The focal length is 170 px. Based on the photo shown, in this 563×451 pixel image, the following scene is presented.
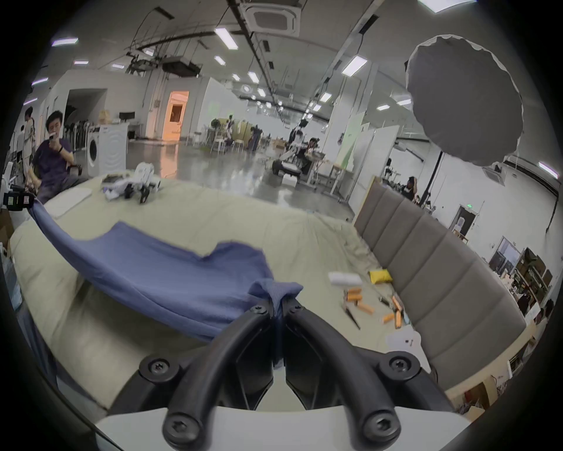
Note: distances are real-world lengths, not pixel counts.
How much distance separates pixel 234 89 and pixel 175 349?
26.913 ft

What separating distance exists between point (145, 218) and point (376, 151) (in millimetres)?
3235

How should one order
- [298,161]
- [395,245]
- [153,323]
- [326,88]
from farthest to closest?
[326,88] → [298,161] → [395,245] → [153,323]

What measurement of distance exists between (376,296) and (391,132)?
2.670m

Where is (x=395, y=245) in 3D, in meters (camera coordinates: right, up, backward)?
(0.532, -0.093, -0.661)

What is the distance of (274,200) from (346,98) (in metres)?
4.918

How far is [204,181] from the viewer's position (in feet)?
7.981

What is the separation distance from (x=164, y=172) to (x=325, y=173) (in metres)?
4.300

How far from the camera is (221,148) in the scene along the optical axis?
5047 mm

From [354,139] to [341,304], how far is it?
3712mm

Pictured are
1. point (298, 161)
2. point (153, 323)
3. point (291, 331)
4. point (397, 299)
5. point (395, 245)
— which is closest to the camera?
point (291, 331)

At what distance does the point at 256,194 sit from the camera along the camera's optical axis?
2.494 m

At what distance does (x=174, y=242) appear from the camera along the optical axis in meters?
0.503

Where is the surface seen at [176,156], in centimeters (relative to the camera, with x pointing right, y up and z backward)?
(-271.6, 179.4, -350.1)

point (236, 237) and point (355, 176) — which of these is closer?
point (236, 237)

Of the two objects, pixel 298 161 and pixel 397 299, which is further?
pixel 298 161

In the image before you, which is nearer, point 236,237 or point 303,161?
point 236,237

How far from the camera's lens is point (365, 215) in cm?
97.0

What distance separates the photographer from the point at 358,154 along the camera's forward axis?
10.671 ft

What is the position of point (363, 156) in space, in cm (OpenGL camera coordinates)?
(169.0, 144.6, -300.8)

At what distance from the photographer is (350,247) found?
81.6 centimetres

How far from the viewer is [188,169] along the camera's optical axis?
2788mm

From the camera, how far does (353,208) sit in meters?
2.962
